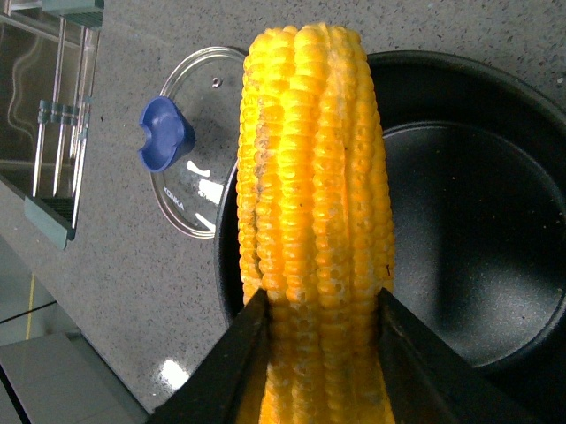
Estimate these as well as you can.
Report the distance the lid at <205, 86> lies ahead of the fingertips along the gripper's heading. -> Approx. 27 cm.
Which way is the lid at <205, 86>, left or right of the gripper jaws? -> Left for the lid at <205, 86>.
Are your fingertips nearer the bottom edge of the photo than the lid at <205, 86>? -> Yes.
